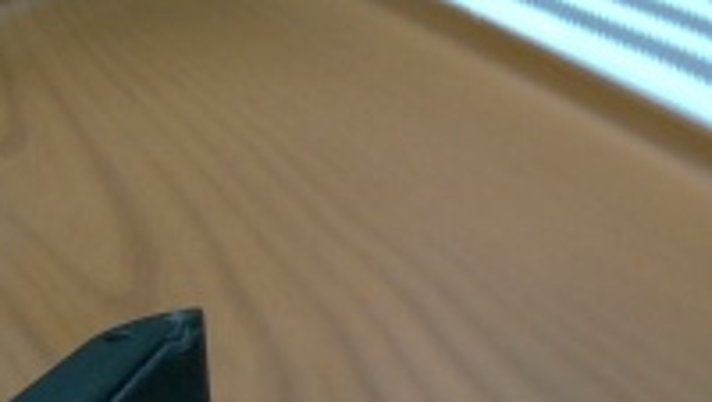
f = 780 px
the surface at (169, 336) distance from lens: 8 cm
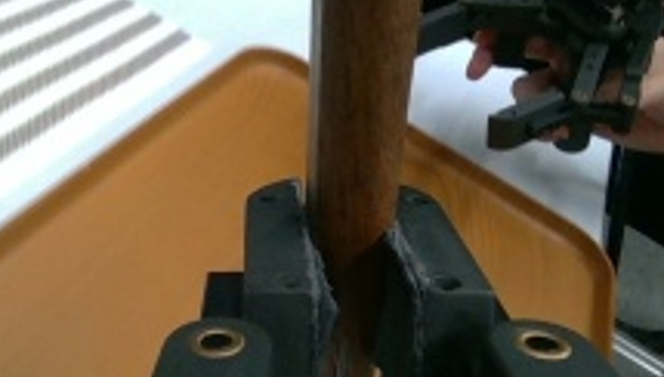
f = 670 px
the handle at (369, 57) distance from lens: 8 cm
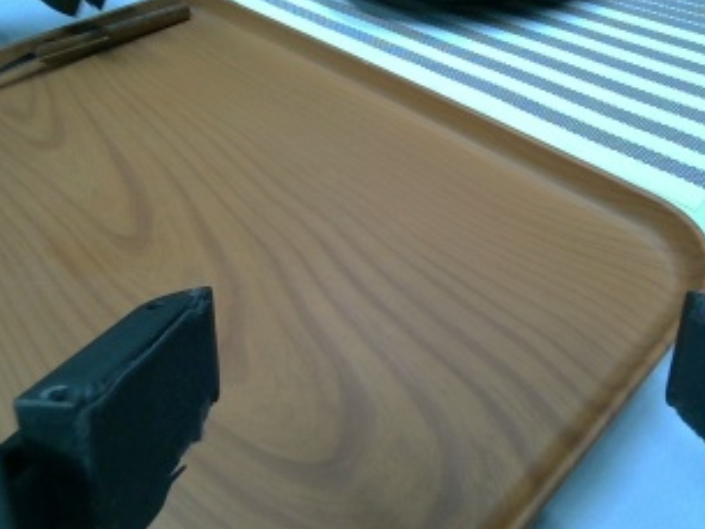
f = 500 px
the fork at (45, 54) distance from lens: 32 cm
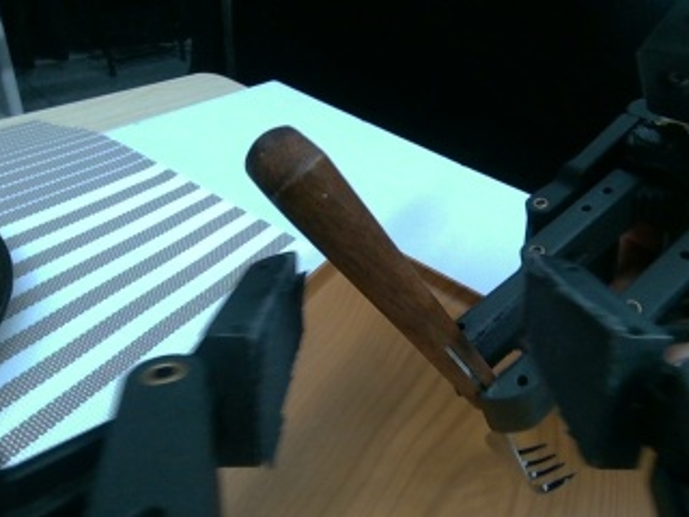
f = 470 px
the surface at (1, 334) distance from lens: 24 cm
